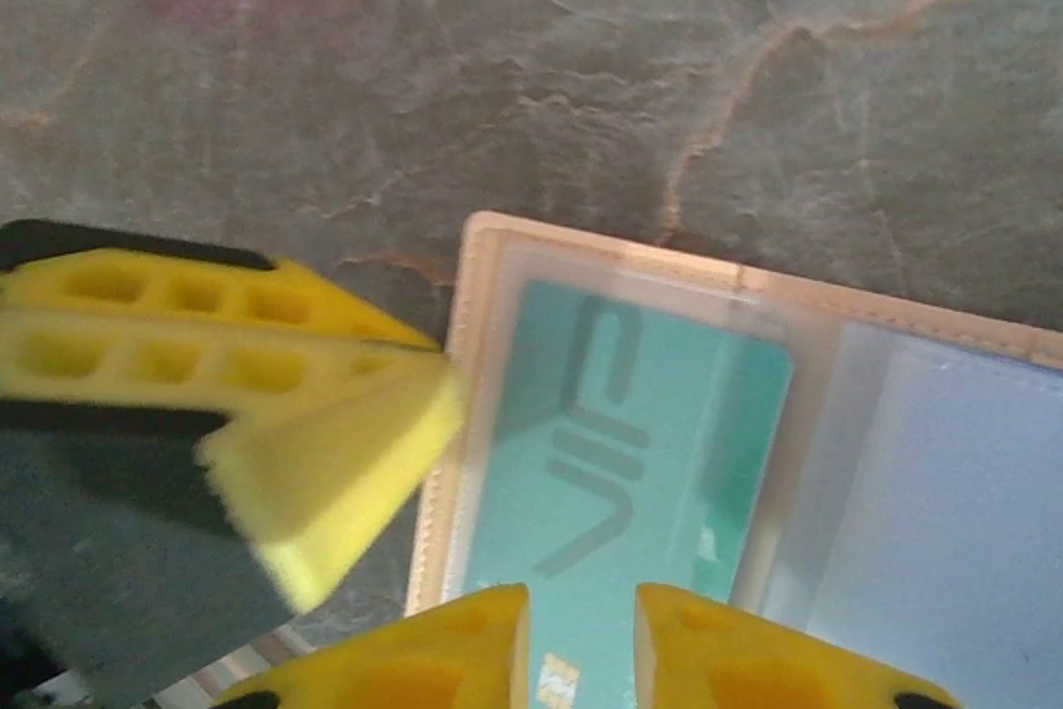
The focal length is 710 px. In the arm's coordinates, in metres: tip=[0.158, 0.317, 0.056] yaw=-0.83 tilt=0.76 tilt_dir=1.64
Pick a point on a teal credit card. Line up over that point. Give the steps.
Teal credit card: pixel (637, 419)
Spot straight below the gripper: (709, 552)
Offset right in the picture ~ -0.015 m
Offset up in the picture ~ 0.022 m
Picture right, in the arm's axes = (cos(yaw), sin(yaw)) = (cos(-0.83), sin(-0.83)) = (0.675, -0.738)
Picture up, in the arm's axes = (-sin(yaw), cos(yaw)) = (0.738, 0.675)
Move = offset right * picture right + offset up * picture up = -0.015 * (0.675, -0.738) + 0.022 * (0.738, 0.675) = (0.006, 0.026) m
Target = tip + move = (0.158, 0.317) + (0.006, 0.026) = (0.164, 0.343) m
Distance to move = sqrt(0.006**2 + 0.026**2) = 0.027 m
Lined up before moving (within 0.02 m)? 0.027 >= 0.02, so no
